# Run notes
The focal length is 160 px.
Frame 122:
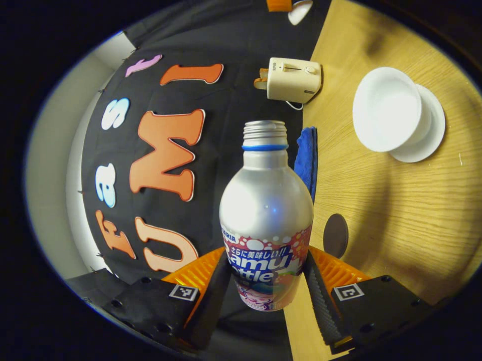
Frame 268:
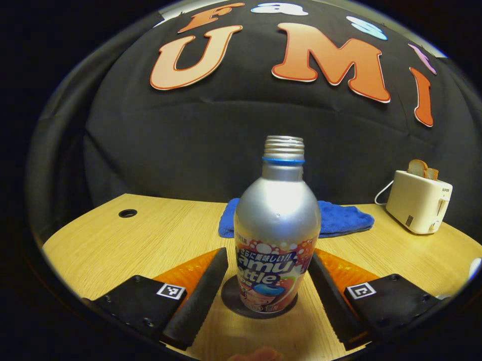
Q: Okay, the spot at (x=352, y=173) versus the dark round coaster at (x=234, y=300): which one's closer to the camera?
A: dark round coaster at (x=234, y=300)
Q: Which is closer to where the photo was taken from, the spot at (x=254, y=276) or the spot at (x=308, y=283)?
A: spot at (x=254, y=276)
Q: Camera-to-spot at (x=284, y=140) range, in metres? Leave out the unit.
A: 0.090
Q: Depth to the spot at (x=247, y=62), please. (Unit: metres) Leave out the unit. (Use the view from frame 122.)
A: 0.493
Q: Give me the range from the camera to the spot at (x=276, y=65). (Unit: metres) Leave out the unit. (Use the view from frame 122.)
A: 0.324
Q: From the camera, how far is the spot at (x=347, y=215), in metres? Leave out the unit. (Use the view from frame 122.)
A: 0.201
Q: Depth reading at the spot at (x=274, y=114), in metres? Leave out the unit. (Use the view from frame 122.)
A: 0.542
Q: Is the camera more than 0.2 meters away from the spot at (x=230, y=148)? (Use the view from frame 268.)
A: yes
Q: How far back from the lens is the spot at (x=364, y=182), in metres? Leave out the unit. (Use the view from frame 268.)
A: 0.378
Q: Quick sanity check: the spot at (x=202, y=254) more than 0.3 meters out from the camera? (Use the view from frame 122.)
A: yes
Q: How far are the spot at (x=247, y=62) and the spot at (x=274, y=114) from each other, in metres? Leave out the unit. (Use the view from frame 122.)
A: 0.299
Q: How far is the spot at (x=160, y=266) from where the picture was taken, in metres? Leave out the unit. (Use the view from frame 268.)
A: 0.190
